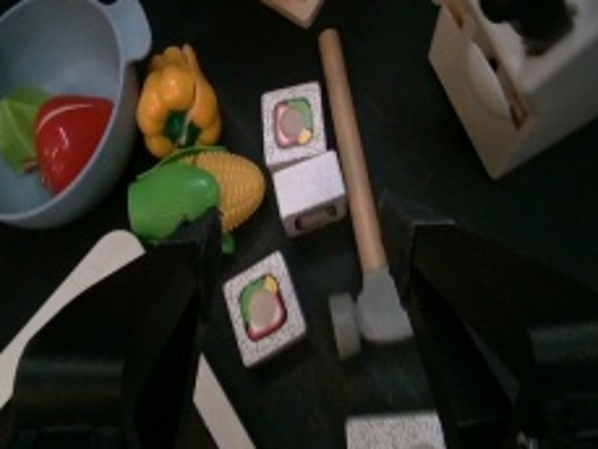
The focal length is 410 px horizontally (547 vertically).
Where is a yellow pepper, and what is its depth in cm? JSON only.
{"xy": [178, 108], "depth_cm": 25.2}
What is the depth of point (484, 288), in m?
0.084
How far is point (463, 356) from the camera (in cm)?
11.0
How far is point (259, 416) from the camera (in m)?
0.233
